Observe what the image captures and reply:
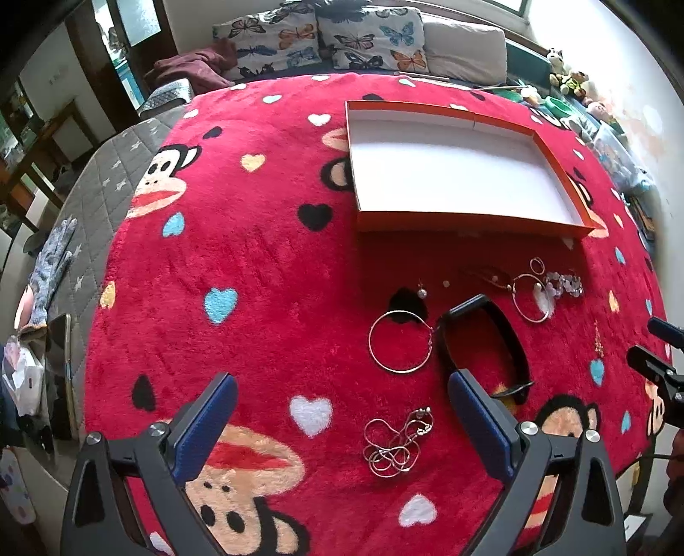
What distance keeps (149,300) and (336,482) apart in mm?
223

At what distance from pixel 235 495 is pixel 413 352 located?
0.178 m

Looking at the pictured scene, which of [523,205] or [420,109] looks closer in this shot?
[523,205]

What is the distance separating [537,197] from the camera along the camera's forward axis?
24.5cm

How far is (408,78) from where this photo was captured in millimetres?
348

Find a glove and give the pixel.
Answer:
(53,261)

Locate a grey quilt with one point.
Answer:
[98,180]

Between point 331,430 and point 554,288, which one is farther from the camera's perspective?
point 554,288

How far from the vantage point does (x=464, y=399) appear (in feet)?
0.297

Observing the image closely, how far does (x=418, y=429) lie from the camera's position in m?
0.166

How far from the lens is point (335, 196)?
0.240 m

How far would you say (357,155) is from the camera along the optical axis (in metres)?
0.257

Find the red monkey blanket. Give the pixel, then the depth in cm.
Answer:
(256,265), 21.5 cm

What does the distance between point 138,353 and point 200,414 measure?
17.1 cm

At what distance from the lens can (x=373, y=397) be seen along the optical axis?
0.576ft

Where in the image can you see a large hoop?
[372,347]

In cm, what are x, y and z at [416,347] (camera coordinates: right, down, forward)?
(5.5, 3.8, 18.9)

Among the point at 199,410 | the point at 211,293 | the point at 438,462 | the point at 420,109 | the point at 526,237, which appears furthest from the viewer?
the point at 420,109

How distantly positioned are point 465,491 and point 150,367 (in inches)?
10.98

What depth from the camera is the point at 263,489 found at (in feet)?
0.488

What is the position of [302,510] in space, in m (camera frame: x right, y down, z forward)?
(-0.030, 0.156, 0.144)

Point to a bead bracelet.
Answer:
(564, 284)

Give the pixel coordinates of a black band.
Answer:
(508, 342)
